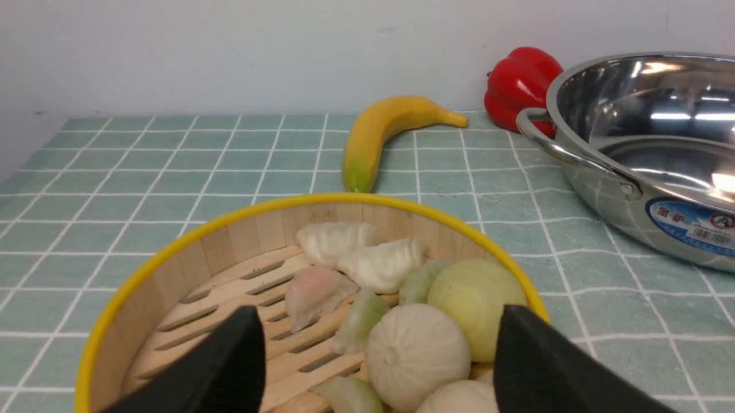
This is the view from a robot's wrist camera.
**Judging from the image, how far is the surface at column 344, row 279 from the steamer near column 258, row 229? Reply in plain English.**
Best guess: 7.0 cm.

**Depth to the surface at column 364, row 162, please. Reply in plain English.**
Somewhere near 42.4 cm.

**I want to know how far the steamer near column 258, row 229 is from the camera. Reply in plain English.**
That's 34.7 cm.

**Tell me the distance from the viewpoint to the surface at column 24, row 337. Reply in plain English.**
The camera is 31.5 cm from the surface at column 24, row 337.

